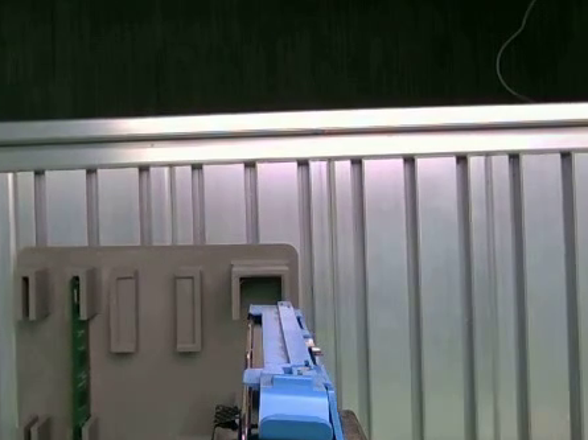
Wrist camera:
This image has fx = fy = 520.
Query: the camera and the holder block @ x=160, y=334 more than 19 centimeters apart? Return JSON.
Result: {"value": true}
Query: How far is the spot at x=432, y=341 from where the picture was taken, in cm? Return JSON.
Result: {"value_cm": 40}
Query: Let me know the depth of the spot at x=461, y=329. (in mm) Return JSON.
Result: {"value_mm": 405}
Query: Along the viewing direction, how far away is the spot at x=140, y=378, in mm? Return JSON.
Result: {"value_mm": 375}
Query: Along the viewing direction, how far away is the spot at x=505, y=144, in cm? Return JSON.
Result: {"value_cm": 40}
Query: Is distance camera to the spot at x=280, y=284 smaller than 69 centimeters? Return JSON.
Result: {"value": true}
